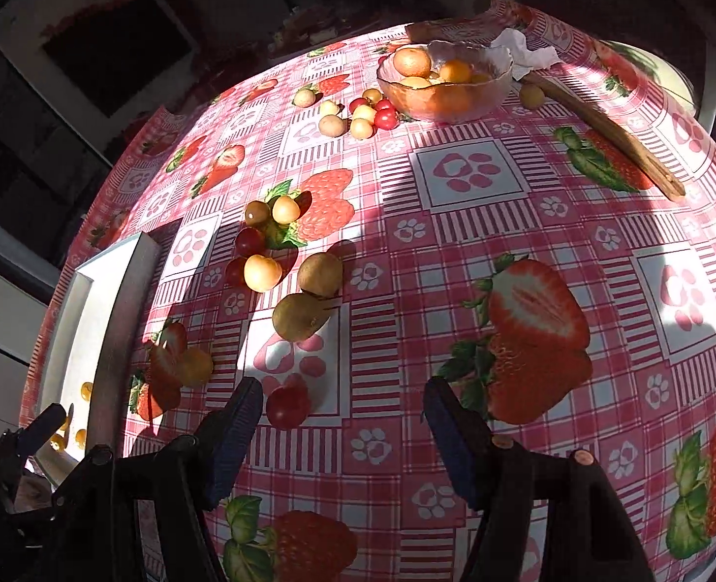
Q: Tell me if point [576, 295] is farther away than point [212, 369]. (Y/N)
A: N
Q: What's the camera depth reading for point [455, 190], in cm? Leave out the unit.
A: 18.6
Q: which is nearer, point [352, 467] or point [320, 145]
A: point [352, 467]
Q: ok so point [246, 240] and point [296, 515], which one is further away from the camera in this shot
A: point [246, 240]
Q: what is distance between point [212, 369] and point [320, 145]
Use cm. Leave out the unit.
A: 21.7
Q: how far away is point [352, 467] from point [296, 515]
Use cm. Leave out the unit.
A: 4.1
Q: I need the actual distance from point [455, 190] to point [246, 240], not the on-screen one. Use cm. Leave out the unit.
A: 14.7
